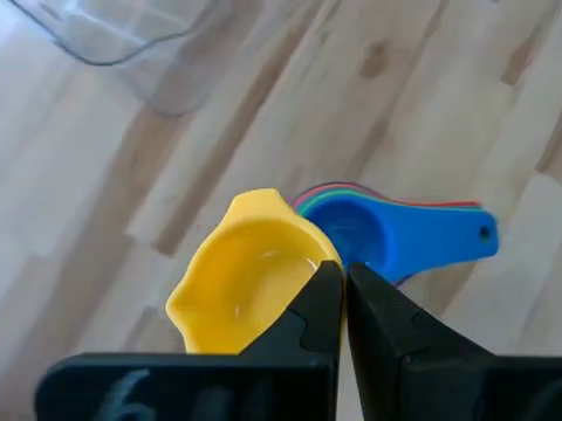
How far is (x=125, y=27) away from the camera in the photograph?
33.5 cm

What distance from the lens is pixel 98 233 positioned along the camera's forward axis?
31.2 cm

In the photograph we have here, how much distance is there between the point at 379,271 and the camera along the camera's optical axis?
0.221m

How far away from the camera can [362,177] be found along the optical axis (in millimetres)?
302

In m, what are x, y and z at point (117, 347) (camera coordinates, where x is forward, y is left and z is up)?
(0.299, 0.124, -0.105)

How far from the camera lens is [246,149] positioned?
31.2 cm

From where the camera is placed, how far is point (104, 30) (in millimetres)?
336

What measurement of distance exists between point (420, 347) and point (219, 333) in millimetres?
83

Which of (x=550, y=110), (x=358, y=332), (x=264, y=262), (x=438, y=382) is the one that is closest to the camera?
(x=438, y=382)

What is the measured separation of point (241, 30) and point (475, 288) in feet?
0.940

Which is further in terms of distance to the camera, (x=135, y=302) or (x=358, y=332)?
(x=135, y=302)

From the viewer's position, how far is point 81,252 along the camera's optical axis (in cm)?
31.1

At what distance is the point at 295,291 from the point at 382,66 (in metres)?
0.252

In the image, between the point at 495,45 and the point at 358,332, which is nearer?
the point at 358,332

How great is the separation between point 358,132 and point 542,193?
15.7cm

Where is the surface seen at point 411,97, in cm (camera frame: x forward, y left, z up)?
(30.8, -10.9, 9.4)

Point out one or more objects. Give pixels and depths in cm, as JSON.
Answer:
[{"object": "yellow cup", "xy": [240, 271], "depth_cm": 13.1}]

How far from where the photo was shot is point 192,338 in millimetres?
121
